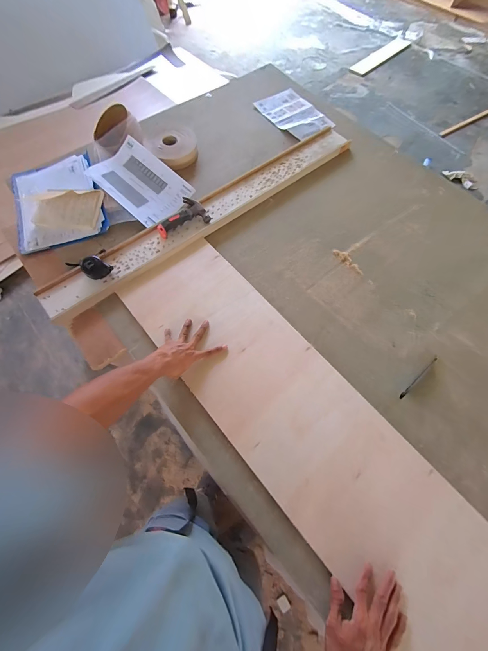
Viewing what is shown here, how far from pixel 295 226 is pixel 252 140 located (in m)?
0.43

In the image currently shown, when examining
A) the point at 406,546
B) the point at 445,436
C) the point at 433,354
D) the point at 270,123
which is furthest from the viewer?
the point at 270,123

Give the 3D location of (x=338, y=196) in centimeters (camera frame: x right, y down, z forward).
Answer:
(31.0, -42.4, 91.5)

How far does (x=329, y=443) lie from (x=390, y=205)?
2.538ft

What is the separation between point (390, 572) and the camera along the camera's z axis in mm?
512

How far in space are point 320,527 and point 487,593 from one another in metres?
0.32

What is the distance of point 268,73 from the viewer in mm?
1185

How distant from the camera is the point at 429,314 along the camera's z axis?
0.76 metres

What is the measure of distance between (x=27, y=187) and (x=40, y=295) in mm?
405

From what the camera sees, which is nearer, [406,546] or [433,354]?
[406,546]

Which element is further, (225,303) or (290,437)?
(225,303)

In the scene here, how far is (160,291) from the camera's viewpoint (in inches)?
30.16

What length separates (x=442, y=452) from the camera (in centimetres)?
62.3

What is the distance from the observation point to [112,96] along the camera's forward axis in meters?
2.14

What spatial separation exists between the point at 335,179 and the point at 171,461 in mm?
1349

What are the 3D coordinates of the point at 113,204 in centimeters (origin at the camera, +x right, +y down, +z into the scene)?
(-40.3, -37.2, 85.5)

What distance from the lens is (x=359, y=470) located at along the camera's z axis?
1.960 feet

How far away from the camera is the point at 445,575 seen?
21.03 inches

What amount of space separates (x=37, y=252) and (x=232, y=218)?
582 mm

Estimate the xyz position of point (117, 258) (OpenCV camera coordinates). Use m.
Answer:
(-0.358, -0.189, 0.786)

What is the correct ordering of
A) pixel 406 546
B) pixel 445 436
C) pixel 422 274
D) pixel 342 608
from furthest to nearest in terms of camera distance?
pixel 422 274
pixel 445 436
pixel 406 546
pixel 342 608

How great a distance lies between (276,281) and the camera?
0.81 metres
